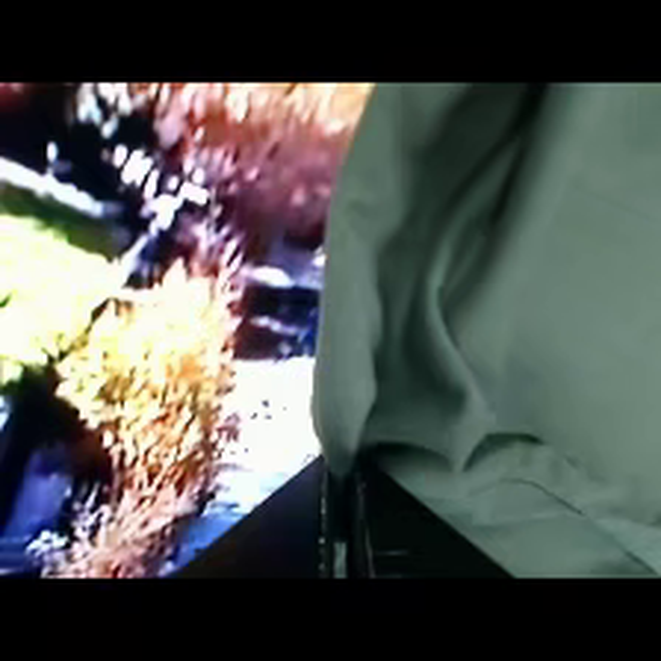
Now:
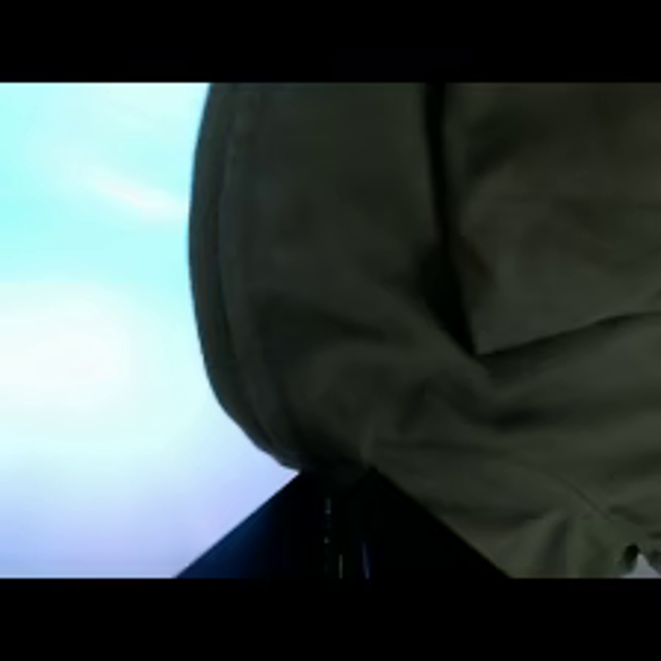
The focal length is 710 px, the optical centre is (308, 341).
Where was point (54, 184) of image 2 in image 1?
out of view
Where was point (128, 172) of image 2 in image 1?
out of view
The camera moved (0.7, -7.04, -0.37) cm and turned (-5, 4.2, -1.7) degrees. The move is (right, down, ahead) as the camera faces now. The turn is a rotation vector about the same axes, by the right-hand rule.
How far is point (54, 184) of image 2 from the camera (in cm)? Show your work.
Match in image 1: out of view, so can't triangulate
Depth by eye: about 13.8 cm
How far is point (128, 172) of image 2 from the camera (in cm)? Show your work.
Match in image 1: out of view, so can't triangulate
Depth by eye: about 14.4 cm
